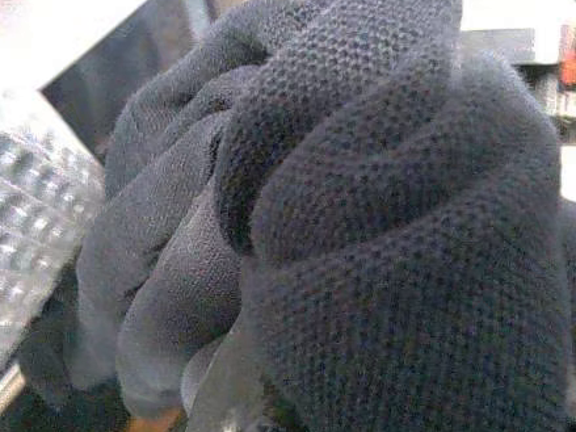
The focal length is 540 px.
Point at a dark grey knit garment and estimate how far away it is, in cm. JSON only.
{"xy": [387, 170], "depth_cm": 5.3}
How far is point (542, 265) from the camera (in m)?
0.056
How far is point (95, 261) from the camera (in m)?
0.118
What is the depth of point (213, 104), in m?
0.097
